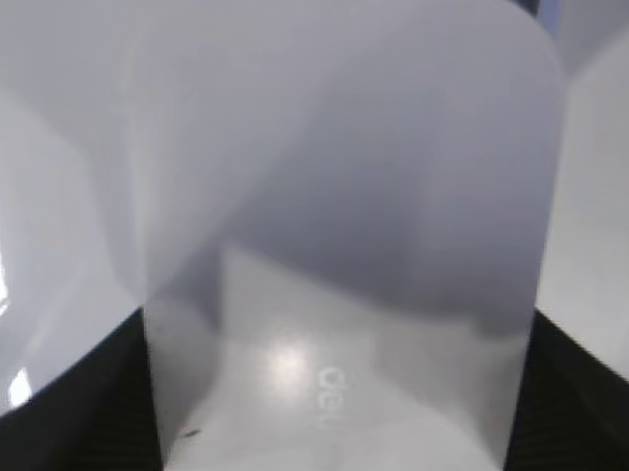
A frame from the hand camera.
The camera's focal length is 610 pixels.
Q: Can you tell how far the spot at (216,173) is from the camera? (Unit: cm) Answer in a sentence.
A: It's about 8.6 cm away.
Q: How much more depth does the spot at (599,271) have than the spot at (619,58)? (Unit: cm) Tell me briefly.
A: Something like 3.0 cm.
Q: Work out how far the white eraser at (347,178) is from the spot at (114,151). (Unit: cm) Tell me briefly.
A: Roughly 10.4 cm in a straight line.
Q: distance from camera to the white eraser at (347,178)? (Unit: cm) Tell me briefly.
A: Depth: 8.6 cm.
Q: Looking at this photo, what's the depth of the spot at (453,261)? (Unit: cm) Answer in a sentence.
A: It's 9.1 cm away.
